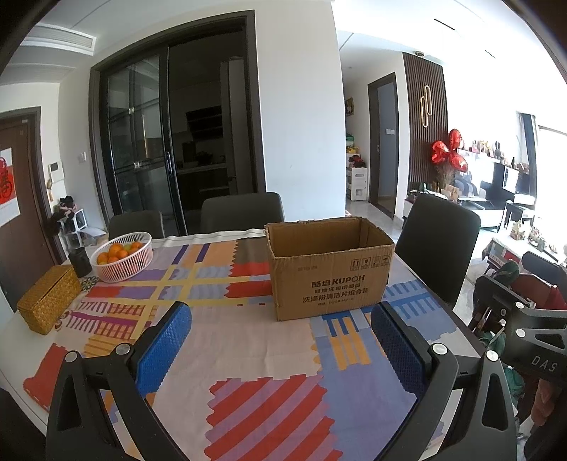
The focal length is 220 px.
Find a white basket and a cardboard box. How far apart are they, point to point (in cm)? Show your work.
White basket: pixel (122, 261), depth ~ 53.7 cm
Cardboard box: pixel (331, 273), depth ~ 37.3 cm
Offset across the image ~ 57.2 cm
Depth offset = 53.7 - 37.3 = 16.4 cm
Distance = sqrt(offset across the image**2 + depth offset**2) = sqrt(57.2**2 + 16.4**2) = 59.5 cm
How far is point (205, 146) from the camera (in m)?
3.407
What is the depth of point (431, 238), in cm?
76.0
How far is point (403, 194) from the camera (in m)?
2.471
